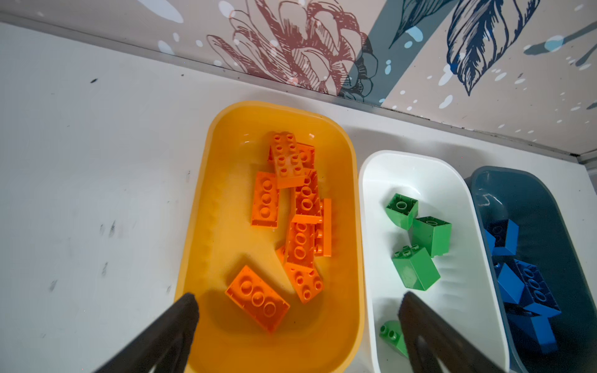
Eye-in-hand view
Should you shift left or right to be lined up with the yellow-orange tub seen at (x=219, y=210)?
Left, as far as I can tell.
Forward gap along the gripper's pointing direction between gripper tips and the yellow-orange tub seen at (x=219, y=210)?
14.6 centimeters along the approach axis.
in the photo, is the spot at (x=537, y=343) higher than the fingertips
No.
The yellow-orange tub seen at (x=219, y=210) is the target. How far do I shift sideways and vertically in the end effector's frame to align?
It's 8.8 centimeters left and 5.1 centimeters down.
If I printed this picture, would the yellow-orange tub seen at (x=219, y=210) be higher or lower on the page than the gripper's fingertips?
In the picture, the yellow-orange tub seen at (x=219, y=210) appears higher than the gripper's fingertips.
